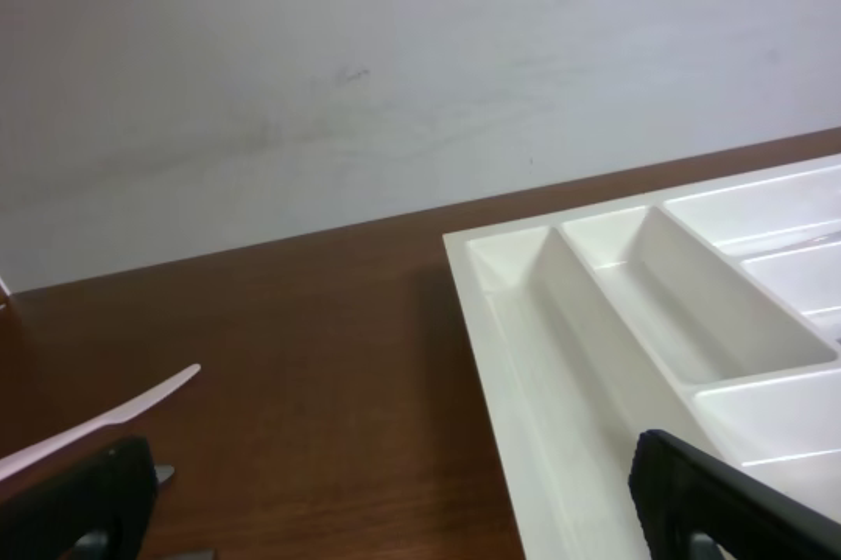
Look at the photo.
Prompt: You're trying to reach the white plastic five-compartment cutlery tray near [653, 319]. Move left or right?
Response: right

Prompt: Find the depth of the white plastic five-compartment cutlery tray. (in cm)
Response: 36.3

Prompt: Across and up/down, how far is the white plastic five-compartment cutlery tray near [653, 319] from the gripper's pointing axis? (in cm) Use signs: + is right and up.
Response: 18.4, -11.2

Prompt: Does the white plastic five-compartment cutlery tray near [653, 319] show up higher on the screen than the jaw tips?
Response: yes

